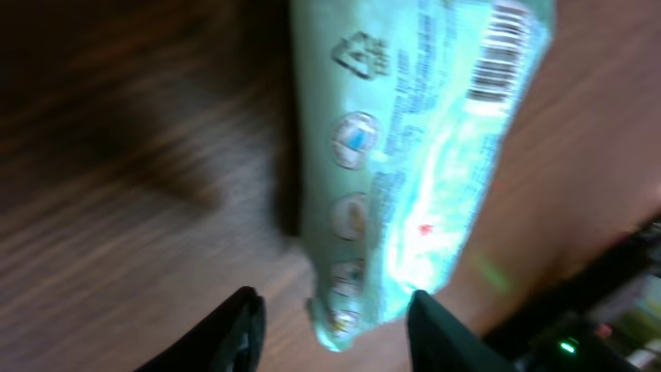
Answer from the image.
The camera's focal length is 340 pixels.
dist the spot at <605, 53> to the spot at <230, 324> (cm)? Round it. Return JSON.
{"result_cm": 18}

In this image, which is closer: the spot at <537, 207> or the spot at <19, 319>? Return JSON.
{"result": "spot at <19, 319>"}

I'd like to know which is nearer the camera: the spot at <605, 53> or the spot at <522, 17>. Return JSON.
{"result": "spot at <522, 17>"}

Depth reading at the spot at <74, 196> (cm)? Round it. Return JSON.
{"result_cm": 9}

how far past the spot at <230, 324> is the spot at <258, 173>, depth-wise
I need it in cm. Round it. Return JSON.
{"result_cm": 3}

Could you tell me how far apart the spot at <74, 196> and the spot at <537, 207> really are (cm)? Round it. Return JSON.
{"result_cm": 21}

